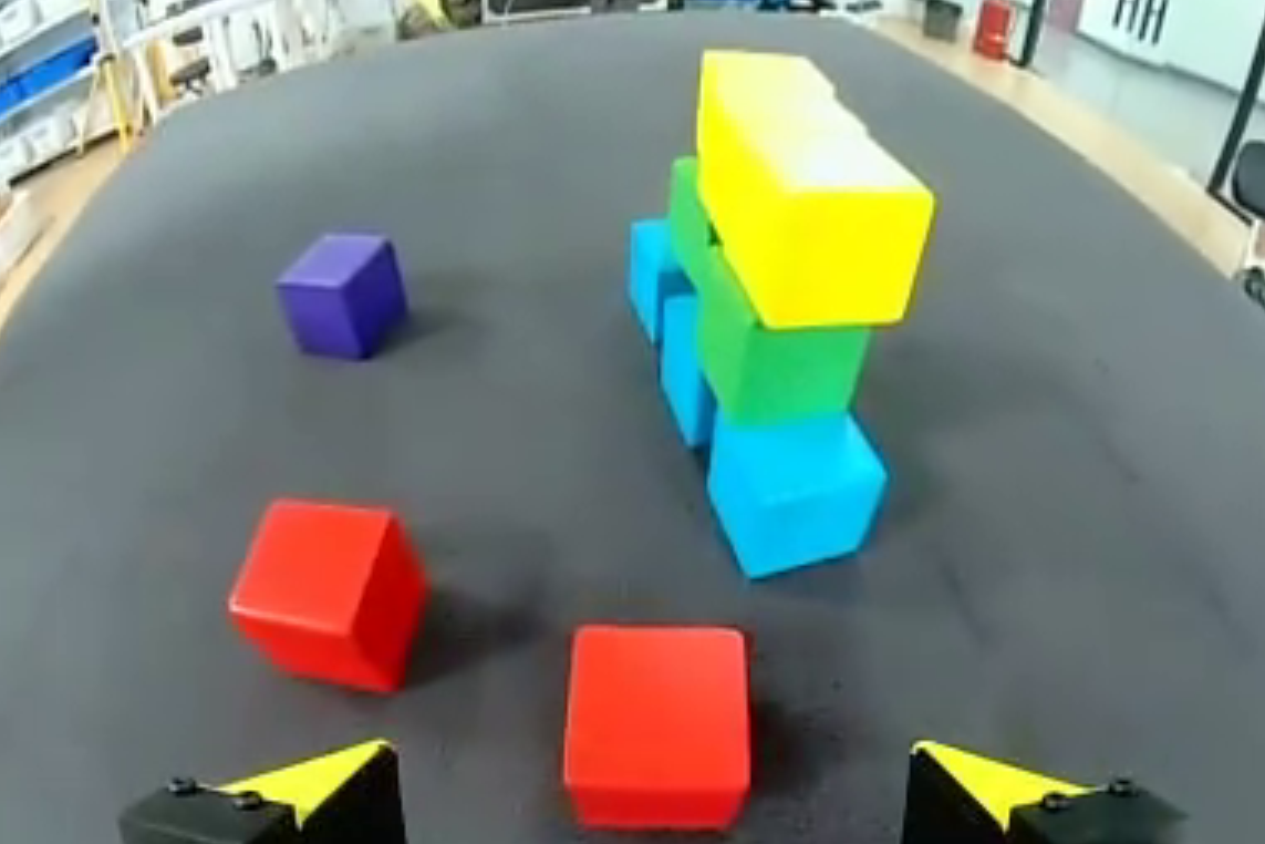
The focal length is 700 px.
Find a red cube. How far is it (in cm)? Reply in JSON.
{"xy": [662, 716], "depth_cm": 11.1}
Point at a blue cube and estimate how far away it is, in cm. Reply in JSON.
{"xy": [801, 483], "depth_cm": 14.8}
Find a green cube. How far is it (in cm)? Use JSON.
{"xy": [771, 380], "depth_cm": 14.3}
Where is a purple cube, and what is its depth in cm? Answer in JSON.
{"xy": [343, 297], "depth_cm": 19.1}
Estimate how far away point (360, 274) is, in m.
0.195
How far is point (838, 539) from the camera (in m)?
0.162
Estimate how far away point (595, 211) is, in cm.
27.3
